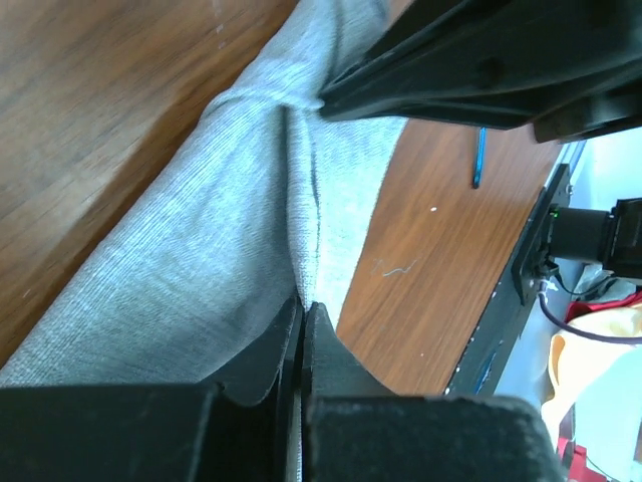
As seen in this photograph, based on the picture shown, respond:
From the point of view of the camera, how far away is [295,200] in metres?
0.144

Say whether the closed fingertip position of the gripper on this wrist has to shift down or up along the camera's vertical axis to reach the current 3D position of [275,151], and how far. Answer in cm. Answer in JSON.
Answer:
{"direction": "up", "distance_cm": 6.0}

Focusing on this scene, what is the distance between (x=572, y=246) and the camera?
0.448 metres

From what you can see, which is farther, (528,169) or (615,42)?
(528,169)

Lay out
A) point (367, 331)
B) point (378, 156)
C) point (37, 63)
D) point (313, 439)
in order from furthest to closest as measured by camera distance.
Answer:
point (367, 331), point (378, 156), point (37, 63), point (313, 439)

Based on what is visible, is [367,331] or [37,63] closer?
[37,63]

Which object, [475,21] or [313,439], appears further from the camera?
[475,21]

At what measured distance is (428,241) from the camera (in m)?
0.278

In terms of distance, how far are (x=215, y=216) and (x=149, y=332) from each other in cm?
4.4

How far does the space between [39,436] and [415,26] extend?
0.128 metres

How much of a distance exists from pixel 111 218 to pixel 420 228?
195 mm

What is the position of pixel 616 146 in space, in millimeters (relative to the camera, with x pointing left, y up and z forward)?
(-491, 167, 656)

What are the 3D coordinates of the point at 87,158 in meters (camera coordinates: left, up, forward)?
(0.070, 0.025, 0.113)

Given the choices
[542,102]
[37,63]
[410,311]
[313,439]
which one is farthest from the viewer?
[410,311]

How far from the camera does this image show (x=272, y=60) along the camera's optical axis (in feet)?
0.449

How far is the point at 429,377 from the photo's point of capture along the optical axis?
0.317 m

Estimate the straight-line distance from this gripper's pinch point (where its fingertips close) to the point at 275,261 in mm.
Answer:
24

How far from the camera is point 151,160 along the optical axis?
12.7 cm

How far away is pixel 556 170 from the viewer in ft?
1.664

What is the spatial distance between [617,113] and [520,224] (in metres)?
0.352

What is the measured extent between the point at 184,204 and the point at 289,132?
50mm

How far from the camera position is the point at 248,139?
13.9 cm

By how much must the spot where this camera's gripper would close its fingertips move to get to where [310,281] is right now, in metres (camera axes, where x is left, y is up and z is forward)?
(-0.002, 0.011, -0.008)

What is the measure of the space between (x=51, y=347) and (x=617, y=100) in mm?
171

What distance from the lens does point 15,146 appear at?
0.100m

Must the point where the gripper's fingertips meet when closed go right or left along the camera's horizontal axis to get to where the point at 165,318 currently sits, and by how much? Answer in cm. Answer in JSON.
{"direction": "left", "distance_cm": 4.6}

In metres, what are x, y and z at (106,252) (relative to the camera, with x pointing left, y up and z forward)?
(0.063, -0.002, 0.111)
